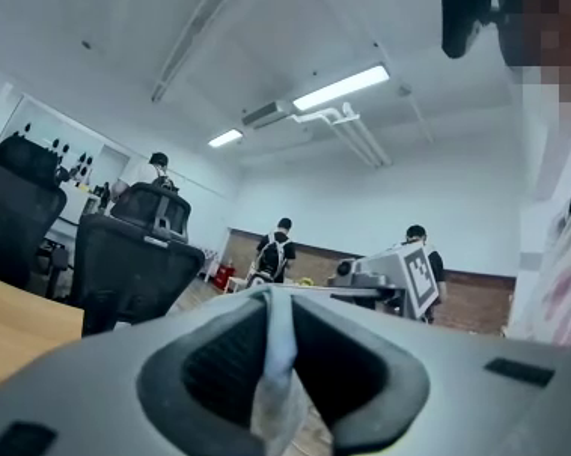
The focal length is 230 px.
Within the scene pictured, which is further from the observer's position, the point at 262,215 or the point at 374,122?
the point at 262,215

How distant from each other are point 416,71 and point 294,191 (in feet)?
9.17

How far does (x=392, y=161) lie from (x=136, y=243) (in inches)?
127.18

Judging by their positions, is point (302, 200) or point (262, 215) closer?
point (302, 200)

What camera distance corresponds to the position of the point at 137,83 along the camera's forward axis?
361.0 centimetres

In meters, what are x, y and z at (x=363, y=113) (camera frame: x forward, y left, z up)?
(2.744, -1.089, 1.525)

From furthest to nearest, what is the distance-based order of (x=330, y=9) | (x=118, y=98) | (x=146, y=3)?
(x=118, y=98) → (x=146, y=3) → (x=330, y=9)

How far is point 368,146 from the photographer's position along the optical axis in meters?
2.78

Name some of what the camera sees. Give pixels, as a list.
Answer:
- pouch (279,390)

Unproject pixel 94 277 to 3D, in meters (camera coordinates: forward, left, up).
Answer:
(0.690, 0.694, -0.211)

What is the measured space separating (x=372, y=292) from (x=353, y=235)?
122.34 inches

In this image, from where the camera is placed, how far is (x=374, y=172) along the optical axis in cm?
316.9

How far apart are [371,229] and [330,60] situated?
223.9cm

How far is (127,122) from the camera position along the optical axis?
3733mm

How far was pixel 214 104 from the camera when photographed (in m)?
3.76

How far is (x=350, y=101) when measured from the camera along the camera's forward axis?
102.54 inches

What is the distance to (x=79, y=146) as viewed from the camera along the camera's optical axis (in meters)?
3.80

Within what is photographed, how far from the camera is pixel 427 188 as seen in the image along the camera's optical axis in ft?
8.51
